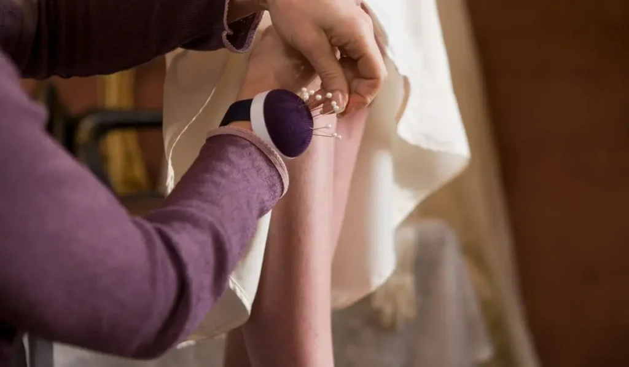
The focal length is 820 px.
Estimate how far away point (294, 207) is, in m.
1.05
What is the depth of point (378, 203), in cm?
122.1
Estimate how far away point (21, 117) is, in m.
0.70
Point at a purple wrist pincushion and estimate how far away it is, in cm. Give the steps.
Position in the image: (276, 120)
Endpoints: (233, 103), (312, 135)
Size in pixels = √((312 - 233)² + (135 - 103)²) = 85 px
Actual size ≈ 9.2 cm
Depth = focal length · actual size / size in pixels = 820 · 9.2 / 85 = 88.8 cm
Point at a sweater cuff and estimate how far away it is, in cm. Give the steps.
Position in the image: (260, 147)
Endpoints: (226, 126), (287, 173)
Size in pixels = √((287 - 226)² + (173 - 126)²) = 77 px
Actual size ≈ 8.2 cm
Depth = focal length · actual size / size in pixels = 820 · 8.2 / 77 = 87.3 cm
